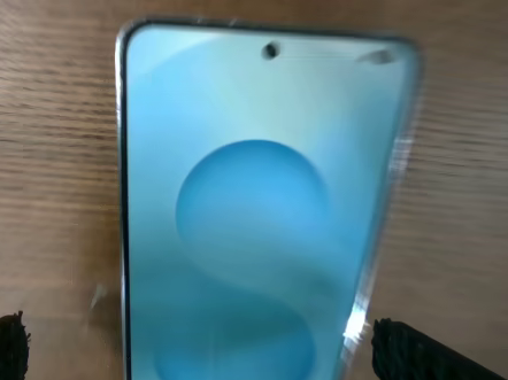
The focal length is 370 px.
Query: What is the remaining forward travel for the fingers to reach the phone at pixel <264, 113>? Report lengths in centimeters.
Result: 2.0 centimeters from the fingertips.
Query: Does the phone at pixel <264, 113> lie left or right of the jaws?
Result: Right, no doubt.
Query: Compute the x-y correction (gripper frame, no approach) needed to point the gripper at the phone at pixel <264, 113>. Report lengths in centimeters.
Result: Go 1.5 centimeters right and 5.3 centimeters up.
